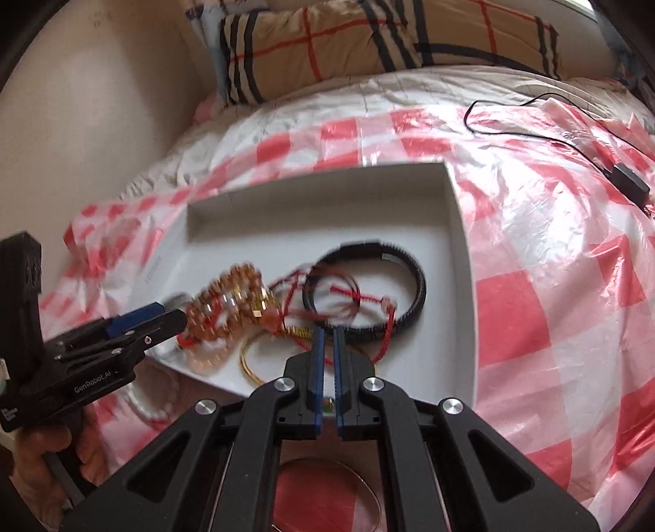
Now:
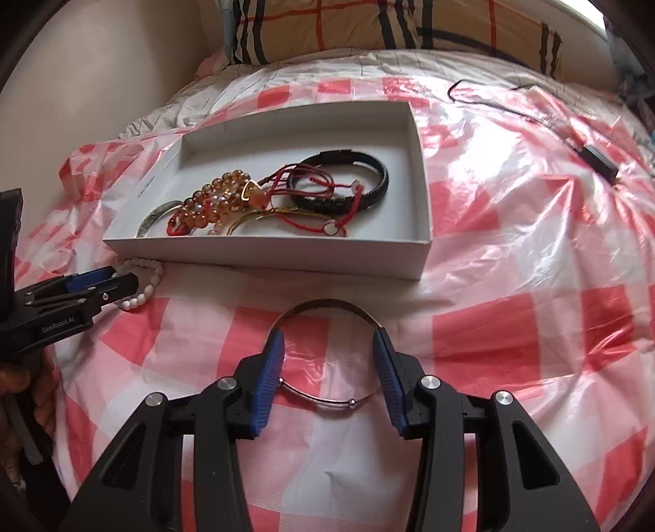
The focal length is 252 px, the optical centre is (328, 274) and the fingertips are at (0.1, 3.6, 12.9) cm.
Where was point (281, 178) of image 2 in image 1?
[297, 284]
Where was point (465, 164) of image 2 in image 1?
[506, 243]
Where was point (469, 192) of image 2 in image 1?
[515, 294]
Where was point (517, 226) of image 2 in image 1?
[569, 340]
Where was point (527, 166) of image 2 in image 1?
[574, 236]
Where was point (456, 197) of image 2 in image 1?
[502, 304]
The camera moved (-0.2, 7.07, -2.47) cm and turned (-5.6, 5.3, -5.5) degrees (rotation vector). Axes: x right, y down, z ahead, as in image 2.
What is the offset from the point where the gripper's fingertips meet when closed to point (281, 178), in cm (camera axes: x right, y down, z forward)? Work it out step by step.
In image 1: (297, 284)
Lens distortion: too large to triangulate
Estimated depth ≈ 20.6 cm
Right of the camera ≈ -4.1 cm
Down from the camera ≈ -8.3 cm
Offset = (right, down, depth) - fingertips = (-4.1, -8.3, 20.6) - (0.1, 3.6, 12.9) = (-4.2, -11.9, 7.7) cm
Between the fingers? no
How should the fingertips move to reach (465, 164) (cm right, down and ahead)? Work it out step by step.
In image 1: (506, 243)
Lens distortion: too large to triangulate
Estimated depth ≈ 17.9 cm
Right of the camera ≈ 11.8 cm
Down from the camera ≈ -9.5 cm
Offset = (right, down, depth) - fingertips = (11.8, -9.5, 17.9) - (0.1, 3.6, 12.9) = (11.7, -13.1, 5.0) cm
Between the fingers? no
